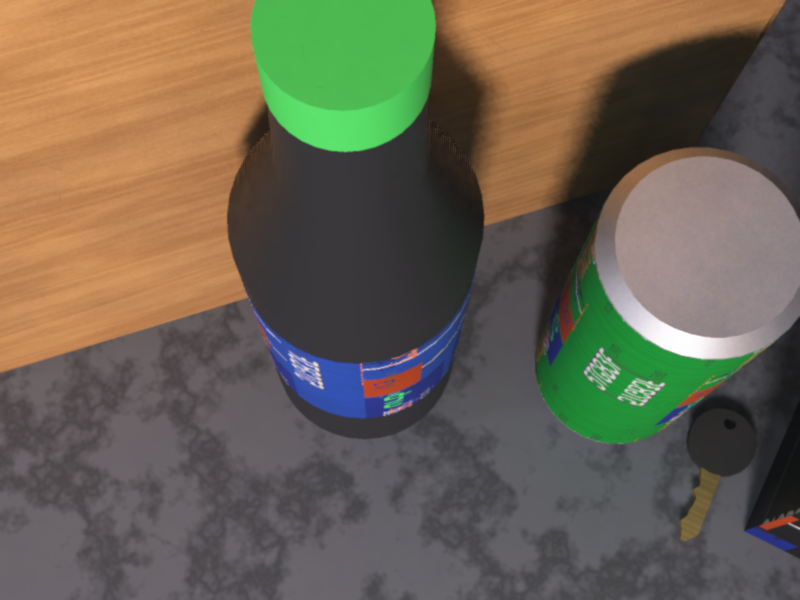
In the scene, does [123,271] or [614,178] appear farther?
[614,178]

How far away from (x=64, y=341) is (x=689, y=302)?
0.704 feet

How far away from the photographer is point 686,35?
13.12 inches

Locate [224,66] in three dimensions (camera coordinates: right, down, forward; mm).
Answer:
(-37, -50, 269)

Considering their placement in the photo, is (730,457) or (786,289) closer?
(786,289)

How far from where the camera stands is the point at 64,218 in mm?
318

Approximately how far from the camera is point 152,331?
42.7 centimetres

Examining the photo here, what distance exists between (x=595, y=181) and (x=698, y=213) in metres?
0.133

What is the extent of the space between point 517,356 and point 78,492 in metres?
0.152

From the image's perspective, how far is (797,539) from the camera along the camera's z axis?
0.386m

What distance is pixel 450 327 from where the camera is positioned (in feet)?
1.042

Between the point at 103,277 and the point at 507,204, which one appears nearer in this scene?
the point at 103,277

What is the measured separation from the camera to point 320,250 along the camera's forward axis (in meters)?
0.259

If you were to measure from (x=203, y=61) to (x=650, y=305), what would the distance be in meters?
0.115

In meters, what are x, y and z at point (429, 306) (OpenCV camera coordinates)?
(0.007, 0.001, 0.283)

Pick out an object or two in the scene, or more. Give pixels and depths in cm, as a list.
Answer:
- bottle (355, 214): 24.5 cm

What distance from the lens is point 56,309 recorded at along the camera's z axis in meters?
0.380

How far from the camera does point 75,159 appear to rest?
0.288 m
